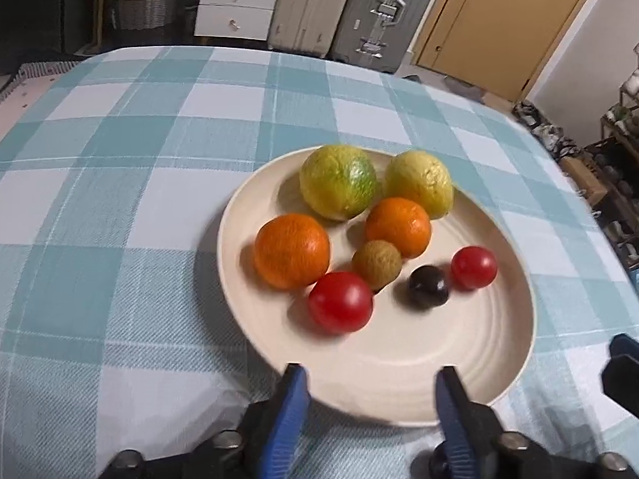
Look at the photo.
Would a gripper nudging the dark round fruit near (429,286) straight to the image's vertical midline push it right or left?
Left
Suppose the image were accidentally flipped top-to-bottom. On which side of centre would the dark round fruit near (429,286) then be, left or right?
Right
